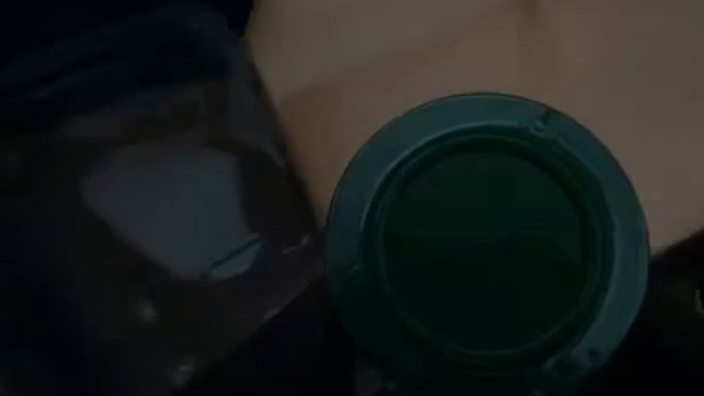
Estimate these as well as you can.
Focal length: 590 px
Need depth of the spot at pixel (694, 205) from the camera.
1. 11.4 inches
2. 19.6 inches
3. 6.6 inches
1.
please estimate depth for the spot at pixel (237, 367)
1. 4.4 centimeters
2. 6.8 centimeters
2.
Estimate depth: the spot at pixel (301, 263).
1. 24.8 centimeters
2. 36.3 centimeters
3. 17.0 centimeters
1.
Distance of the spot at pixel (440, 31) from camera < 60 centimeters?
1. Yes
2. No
1.
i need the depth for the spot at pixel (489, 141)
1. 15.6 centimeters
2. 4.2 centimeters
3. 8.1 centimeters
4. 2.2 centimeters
3.
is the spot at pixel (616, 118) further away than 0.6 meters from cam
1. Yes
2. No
2.
